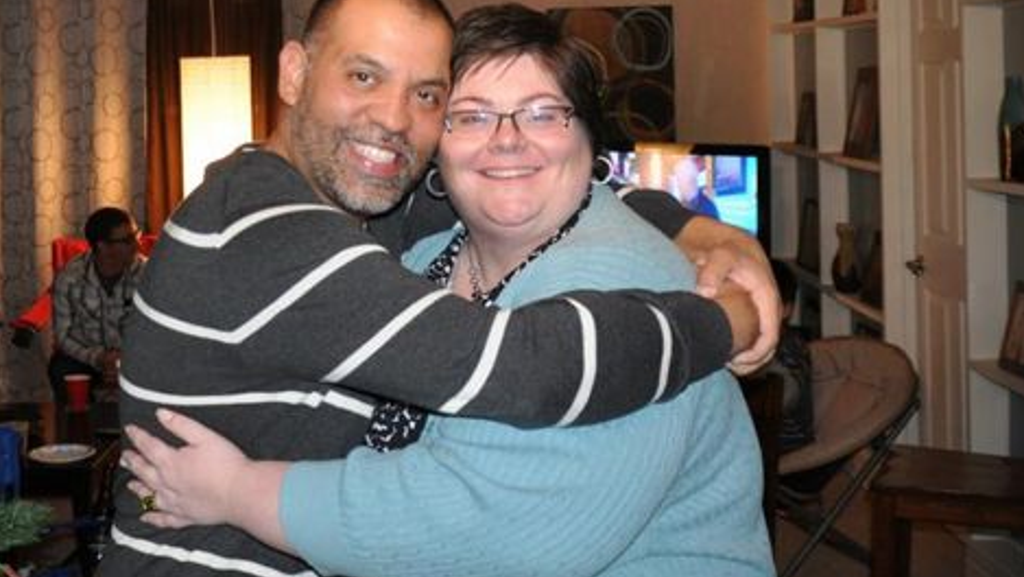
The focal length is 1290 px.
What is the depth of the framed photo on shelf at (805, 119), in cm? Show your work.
Opposite edges: (805, 90), (805, 147)
Physical size ≈ 30.2 cm
Size in the image = 147 - 90 = 57 px
Depth = focal length * physical size / size in the image = 1290 * 30.2 / 57 = 683.5 cm
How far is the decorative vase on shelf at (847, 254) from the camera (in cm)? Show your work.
Opposite edges: (849, 222), (843, 293)
Physical size ≈ 33.2 cm
Size in the image = sqrt((849 - 843)^2 + (293 - 222)^2) = 71 px
Depth = focal length * physical size / size in the image = 1290 * 33.2 / 71 = 603.2 cm
